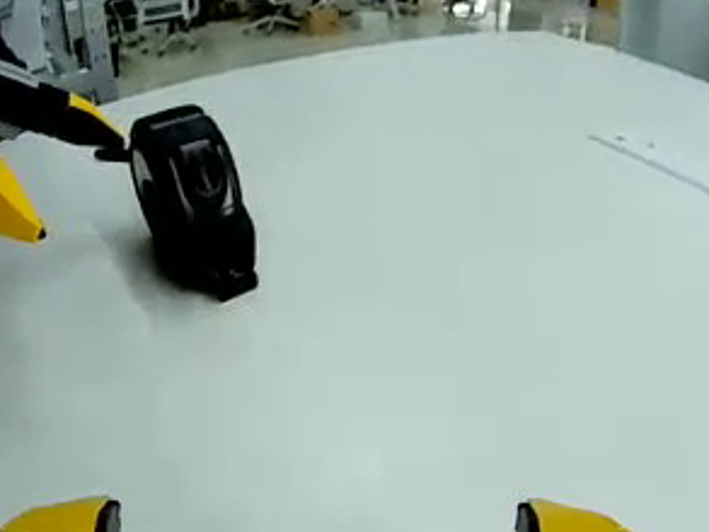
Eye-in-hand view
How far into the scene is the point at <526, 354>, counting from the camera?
8.9 inches

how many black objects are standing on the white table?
just one

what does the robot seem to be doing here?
it looks like a robot arm is reaching for or handling a black tape measure on a white table.

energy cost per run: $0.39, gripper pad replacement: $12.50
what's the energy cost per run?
the energy cost per run is $0.39.

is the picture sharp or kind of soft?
kind of soft and low-res

